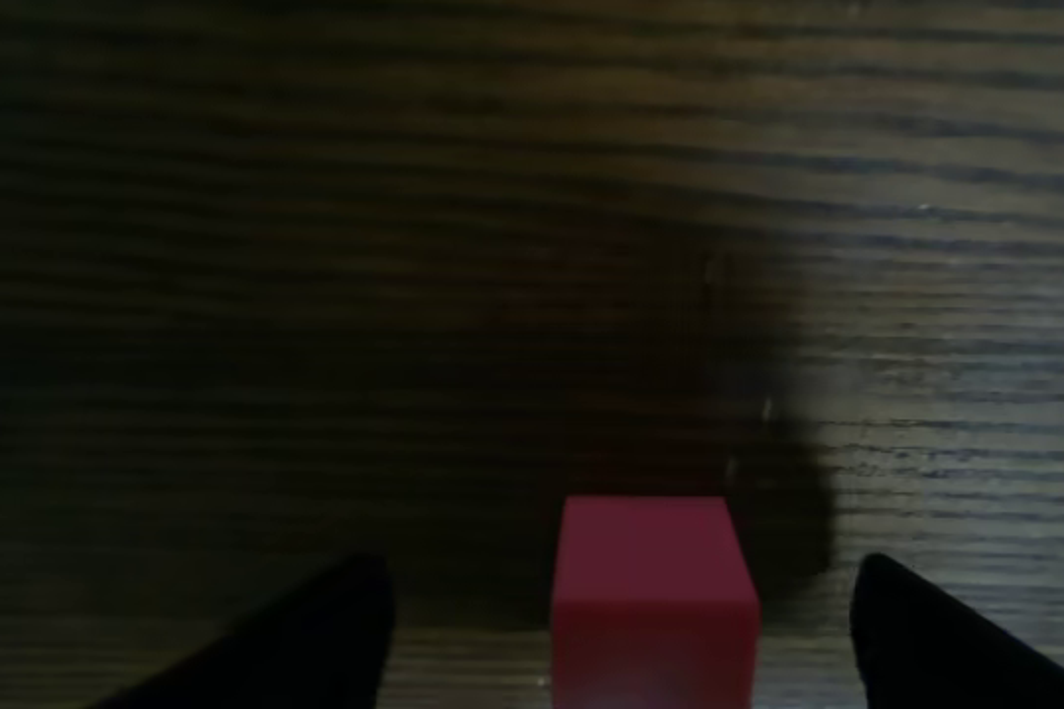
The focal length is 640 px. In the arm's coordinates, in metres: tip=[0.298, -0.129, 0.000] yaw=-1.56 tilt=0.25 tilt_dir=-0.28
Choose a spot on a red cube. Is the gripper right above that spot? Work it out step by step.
Red cube: at (657, 603)
Where the gripper would land: (616, 592)
Offset right in the image ≈ 0.004 m
Offset up in the image ≈ 0.009 m
Image right, in the arm's axes = (cos(yaw), sin(yaw)) = (cos(-1.56), sin(-1.56)) = (0.011, -1.000)
Image up, in the arm's axes = (-sin(yaw), cos(yaw)) = (1.000, 0.011)
Move = offset right × image right + offset up × image up = 0.004 × (0.011, -1.000) + 0.009 × (1.000, 0.011) = (0.009, -0.004) m
Target = tip + move = (0.298, -0.129) + (0.009, -0.004) = (0.307, -0.133) m
Distance to move = √(0.009² + (-0.004)²) = 0.010 m
Lined up (within 0.02 m)? 0.010 < 0.02, so yes
